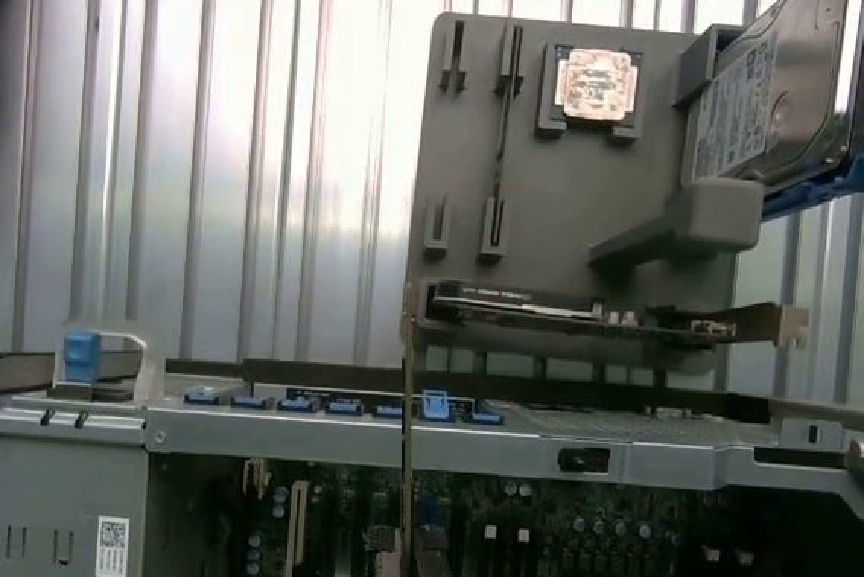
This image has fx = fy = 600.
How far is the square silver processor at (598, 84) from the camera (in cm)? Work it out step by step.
True size ≈ 5.0 cm
Opposite edges: (557, 80), (635, 89)
Size in pixels = √((635 - 557)² + (89 - 80)²) = 79 px
Distance from the camera = focal length · true size / size in pixels = 600 · 5.0 / 79 = 38.0 cm
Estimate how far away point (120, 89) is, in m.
0.41
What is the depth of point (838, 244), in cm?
39.2
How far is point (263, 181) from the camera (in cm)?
40.2
